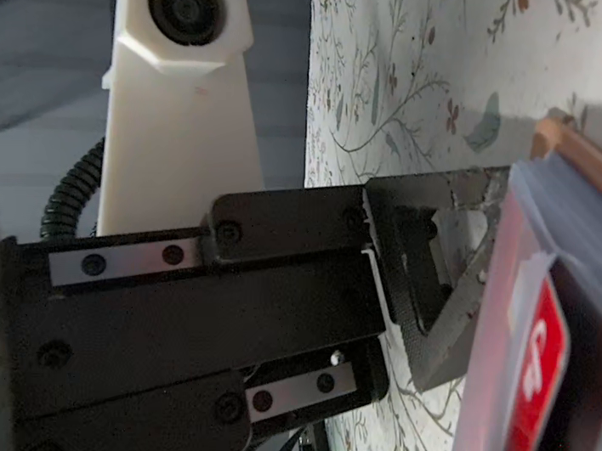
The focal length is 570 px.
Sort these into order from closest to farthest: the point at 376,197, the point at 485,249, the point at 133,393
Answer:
the point at 485,249 → the point at 133,393 → the point at 376,197

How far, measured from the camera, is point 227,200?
0.18m

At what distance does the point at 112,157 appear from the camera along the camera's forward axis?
0.19 meters

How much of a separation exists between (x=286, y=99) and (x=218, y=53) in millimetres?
465

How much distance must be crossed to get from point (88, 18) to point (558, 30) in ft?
1.82

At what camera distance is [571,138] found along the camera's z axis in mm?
113

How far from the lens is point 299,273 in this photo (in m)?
0.19

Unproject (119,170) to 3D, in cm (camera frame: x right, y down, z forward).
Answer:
(-5.0, -1.6, 19.2)

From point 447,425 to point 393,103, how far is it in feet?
0.46

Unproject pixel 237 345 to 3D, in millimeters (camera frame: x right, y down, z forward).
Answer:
(-16, 32, 176)

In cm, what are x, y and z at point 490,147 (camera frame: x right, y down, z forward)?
(5.7, -2.2, 16.5)

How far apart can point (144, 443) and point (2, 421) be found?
0.177 feet

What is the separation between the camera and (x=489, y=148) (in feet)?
0.54

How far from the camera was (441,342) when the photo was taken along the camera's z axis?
0.16m

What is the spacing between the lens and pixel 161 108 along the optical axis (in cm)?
19.2

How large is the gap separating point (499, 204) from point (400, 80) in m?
0.14

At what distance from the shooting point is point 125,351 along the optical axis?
16.9 cm

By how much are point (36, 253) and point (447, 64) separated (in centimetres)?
13.5

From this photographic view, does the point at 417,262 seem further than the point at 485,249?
Yes

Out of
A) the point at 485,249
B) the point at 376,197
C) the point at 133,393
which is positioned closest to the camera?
the point at 485,249

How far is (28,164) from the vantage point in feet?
2.14
